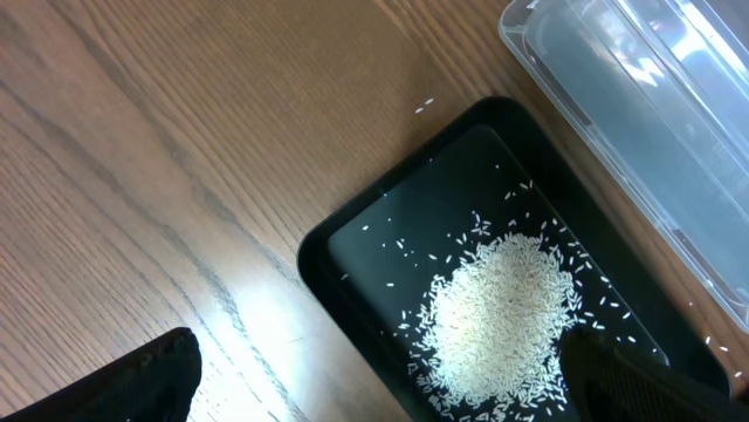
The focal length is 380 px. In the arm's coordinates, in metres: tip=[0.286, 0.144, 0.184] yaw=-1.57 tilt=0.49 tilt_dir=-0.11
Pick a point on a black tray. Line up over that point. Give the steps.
Black tray: pixel (493, 152)
Going straight down, the gripper lands at: (360, 265)
Error right in the image ≈ 0.100 m
Error up in the image ≈ 0.087 m
Image right, in the arm's axes = (cos(yaw), sin(yaw)) = (cos(-1.57), sin(-1.57)) = (0.001, -1.000)
Image up, in the arm's axes = (-sin(yaw), cos(yaw)) = (1.000, 0.001)
Move = error right × image right + error up × image up = 0.100 × (0.001, -1.000) + 0.087 × (1.000, 0.001) = (0.087, -0.100) m
New position = tip + move = (0.286, 0.144) + (0.087, -0.100) = (0.373, 0.044) m
Distance to move = √(0.087² + (-0.100)²) = 0.133 m
Lined up to begin with (within 0.02 m)? 0.133 ≥ 0.02, so no
